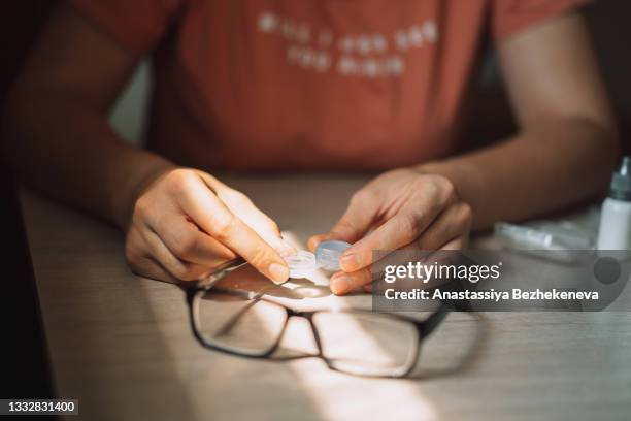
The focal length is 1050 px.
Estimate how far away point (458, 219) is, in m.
0.697
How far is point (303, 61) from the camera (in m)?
0.891
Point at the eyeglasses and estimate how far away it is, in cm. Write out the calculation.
Pixel: (327, 329)
Opposite edges: (189, 309), (420, 348)
Size in the image = √((420 - 189)² + (348 - 309)²) = 234 px
True size ≈ 13.5 cm
Depth = focal length × true size / size in the image = 1050 × 13.5 / 234 = 60.6 cm
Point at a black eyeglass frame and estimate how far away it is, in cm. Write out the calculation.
Pixel: (307, 315)
Opposite edges: (188, 304), (421, 342)
Size in the image = √((421 - 188)² + (342 - 304)²) = 236 px
True size ≈ 13.5 cm
Depth = focal length × true size / size in the image = 1050 × 13.5 / 236 = 60.1 cm
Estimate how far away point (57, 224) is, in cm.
74.4
